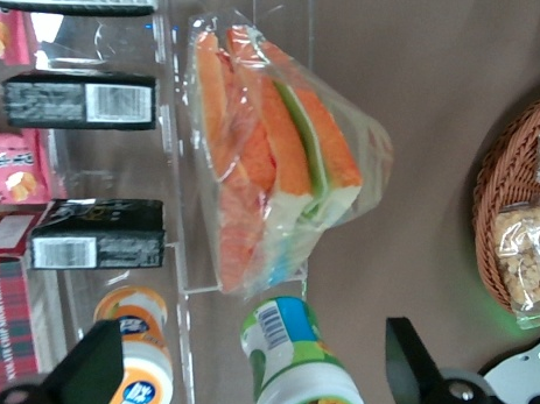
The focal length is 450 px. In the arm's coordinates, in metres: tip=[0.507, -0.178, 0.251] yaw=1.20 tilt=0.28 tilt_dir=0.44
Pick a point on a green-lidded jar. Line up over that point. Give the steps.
Green-lidded jar: at (308, 399)
Going straight down, the gripper lands at: (241, 253)
Error right in the picture ≈ 0.026 m
Error up in the picture ≈ -0.075 m
Picture right, in the arm's axes = (cos(yaw), sin(yaw)) = (cos(1.20), sin(1.20)) = (0.362, 0.932)
Picture up, in the arm's axes = (-sin(yaw), cos(yaw)) = (-0.932, 0.362)
Move = error right × picture right + error up × picture up = 0.026 × (0.362, 0.932) + (-0.075) × (-0.932, 0.362) = (0.079, -0.003) m
Goal = tip + move = (0.507, -0.178) + (0.079, -0.003) = (0.586, -0.181) m
Length of the move = √(0.079² + (-0.003)²) = 0.079 m
Lined up before moving (within 0.02 m)? 0.079 ≥ 0.02, so no
